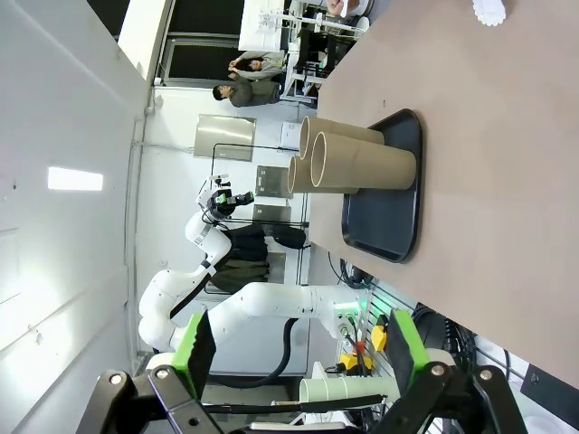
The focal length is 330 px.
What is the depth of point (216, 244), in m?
1.143
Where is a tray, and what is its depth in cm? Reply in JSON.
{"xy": [378, 217], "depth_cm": 63.6}
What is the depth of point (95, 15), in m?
2.053
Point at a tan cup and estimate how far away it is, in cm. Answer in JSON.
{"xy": [345, 162], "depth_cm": 46.5}
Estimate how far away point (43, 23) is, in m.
1.378
